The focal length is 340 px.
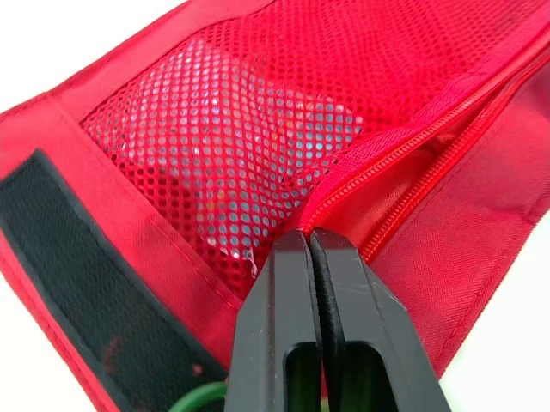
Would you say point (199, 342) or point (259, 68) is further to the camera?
point (259, 68)

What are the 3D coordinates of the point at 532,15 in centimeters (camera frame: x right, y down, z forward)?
(11.1, -8.3, 14.4)

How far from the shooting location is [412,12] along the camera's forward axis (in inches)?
6.17

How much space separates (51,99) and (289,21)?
110 mm

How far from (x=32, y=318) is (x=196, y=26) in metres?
0.134

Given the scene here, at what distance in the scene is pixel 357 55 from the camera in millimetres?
142

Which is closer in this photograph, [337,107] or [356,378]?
[356,378]

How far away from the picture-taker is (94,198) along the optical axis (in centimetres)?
11.3

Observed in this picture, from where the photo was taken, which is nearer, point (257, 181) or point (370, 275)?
point (370, 275)

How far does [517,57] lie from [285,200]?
0.107 m

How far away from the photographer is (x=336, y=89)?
0.131 meters

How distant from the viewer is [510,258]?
10.8cm

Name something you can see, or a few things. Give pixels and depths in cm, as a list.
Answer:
- zipper (404, 142): 10.7 cm

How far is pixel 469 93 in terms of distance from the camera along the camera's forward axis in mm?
119

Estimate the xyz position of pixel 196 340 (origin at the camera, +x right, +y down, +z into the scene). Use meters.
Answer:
(-0.022, 0.037, 0.092)

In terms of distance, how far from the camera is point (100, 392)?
8.7 centimetres

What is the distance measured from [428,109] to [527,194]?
4.6cm

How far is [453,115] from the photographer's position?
11.6cm
